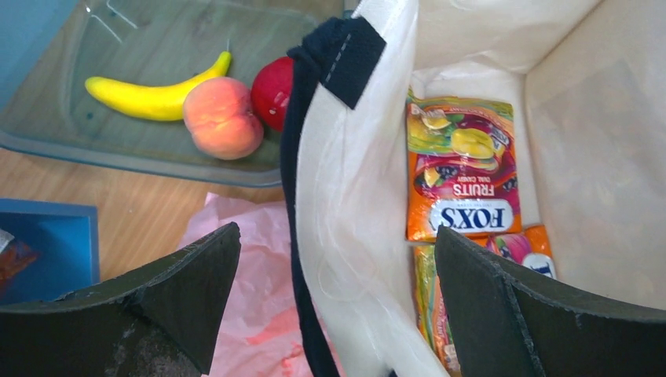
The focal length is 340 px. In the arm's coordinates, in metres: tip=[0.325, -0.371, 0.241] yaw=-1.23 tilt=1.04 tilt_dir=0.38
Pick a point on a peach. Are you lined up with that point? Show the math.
Peach: at (223, 123)
Where the gripper would land if it went straight down: (340, 233)
Offset right in the image ~ -0.115 m
Offset up in the image ~ 0.102 m
Image right, in the arm's axes = (cos(yaw), sin(yaw)) = (cos(-1.23), sin(-1.23)) = (0.334, -0.942)
Image up, in the arm's axes = (-sin(yaw), cos(yaw)) = (0.942, 0.334)
Move = offset right * image right + offset up * image up = -0.115 * (0.334, -0.942) + 0.102 * (0.942, 0.334) = (0.058, 0.142) m
Target = tip + move = (0.325, -0.371) + (0.058, 0.142) = (0.383, -0.229) m
Distance to move = sqrt(0.058**2 + 0.142**2) = 0.153 m
Lined up (within 0.02 m)? 0.153 >= 0.02, so no
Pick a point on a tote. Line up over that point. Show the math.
Tote: at (562, 58)
Where the gripper would land if it went straight down: (340, 233)
Offset right in the image ~ 0.187 m
Offset up in the image ~ 0.156 m
Image right, in the arm's axes = (cos(yaw), sin(yaw)) = (cos(-1.23), sin(-1.23)) = (0.334, -0.942)
Image up, in the arm's axes = (-sin(yaw), cos(yaw)) = (0.942, 0.334)
Move = offset right * image right + offset up * image up = 0.187 * (0.334, -0.942) + 0.156 * (0.942, 0.334) = (0.209, -0.124) m
Target = tip + move = (0.325, -0.371) + (0.209, -0.124) = (0.534, -0.495) m
Distance to move = sqrt(0.209**2 + (-0.124)**2) = 0.243 m
Lined up already (within 0.02 m)? 0.243 >= 0.02, so no
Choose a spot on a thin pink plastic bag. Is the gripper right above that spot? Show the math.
Thin pink plastic bag: at (260, 342)
Where the gripper would land if it went straight down: (340, 233)
Offset right in the image ~ -0.073 m
Offset up in the image ~ -0.091 m
Image right, in the arm's axes = (cos(yaw), sin(yaw)) = (cos(-1.23), sin(-1.23)) = (0.334, -0.942)
Image up, in the arm's axes = (-sin(yaw), cos(yaw)) = (0.942, 0.334)
Move = offset right * image right + offset up * image up = -0.073 * (0.334, -0.942) + (-0.091) * (0.942, 0.334) = (-0.110, 0.038) m
Target = tip + move = (0.325, -0.371) + (-0.110, 0.038) = (0.215, -0.333) m
Distance to move = sqrt((-0.110)**2 + 0.038**2) = 0.116 m
Lined up (within 0.02 m)? 0.116 >= 0.02, so no
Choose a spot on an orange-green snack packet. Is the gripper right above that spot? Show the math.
Orange-green snack packet: at (461, 149)
Where the gripper would land if it went straight down: (340, 233)
Offset right in the image ~ 0.111 m
Offset up in the image ~ 0.087 m
Image right, in the arm's axes = (cos(yaw), sin(yaw)) = (cos(-1.23), sin(-1.23)) = (0.334, -0.942)
Image up, in the arm's axes = (-sin(yaw), cos(yaw)) = (0.942, 0.334)
Move = offset right * image right + offset up * image up = 0.111 * (0.334, -0.942) + 0.087 * (0.942, 0.334) = (0.119, -0.076) m
Target = tip + move = (0.325, -0.371) + (0.119, -0.076) = (0.444, -0.447) m
Distance to move = sqrt(0.119**2 + (-0.076)**2) = 0.141 m
Lined up (within 0.02 m)? 0.141 >= 0.02, so no
